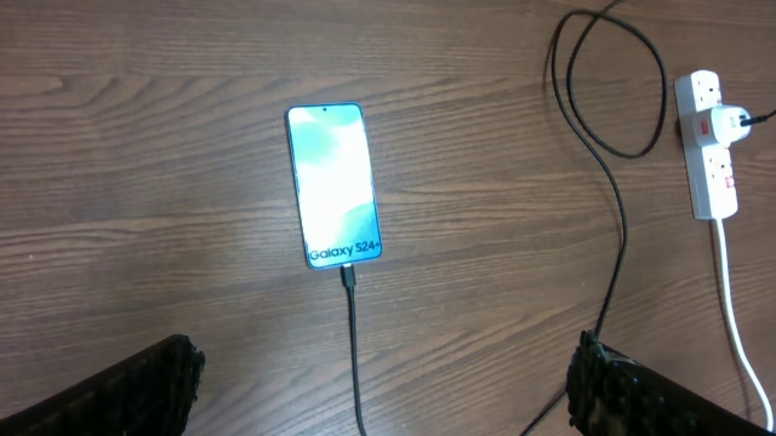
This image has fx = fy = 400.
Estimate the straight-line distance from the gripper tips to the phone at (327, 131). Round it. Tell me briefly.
The phone is 32 cm away.
